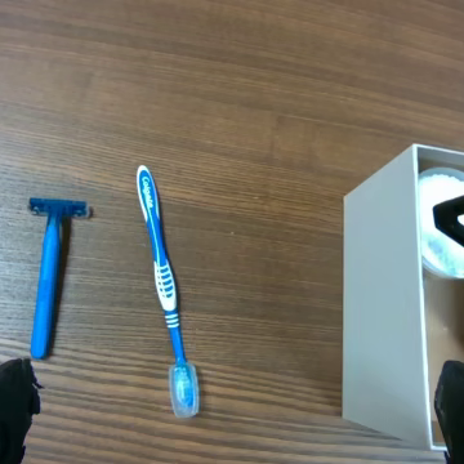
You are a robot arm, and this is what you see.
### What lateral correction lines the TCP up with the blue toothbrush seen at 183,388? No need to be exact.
4 centimeters left

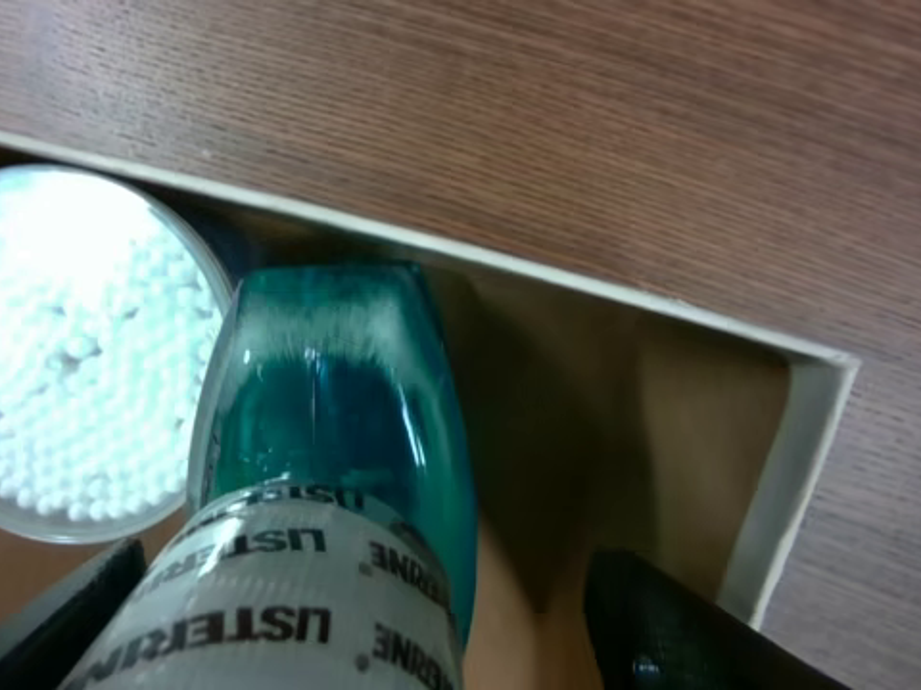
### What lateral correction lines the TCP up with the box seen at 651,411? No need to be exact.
9 centimeters right

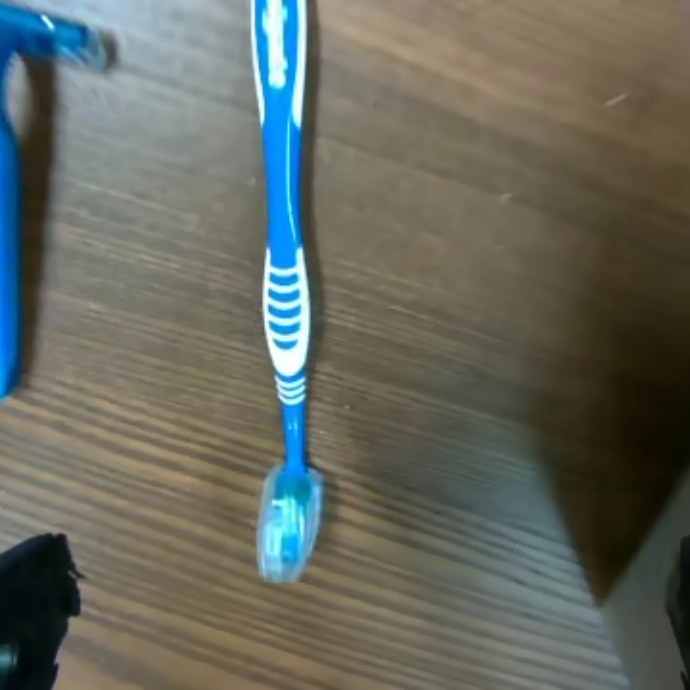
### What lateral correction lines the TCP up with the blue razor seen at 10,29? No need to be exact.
9 centimeters left

